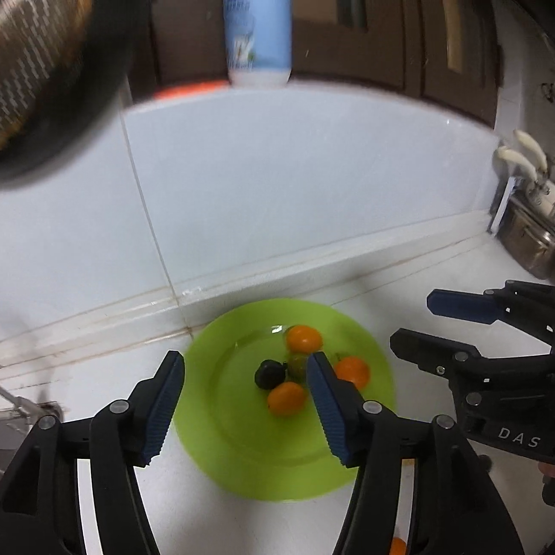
the dark fruit @ (270, 372) width across: 1.1 inches
the lime green plate @ (261, 455) depth (from camera): 7.8 inches
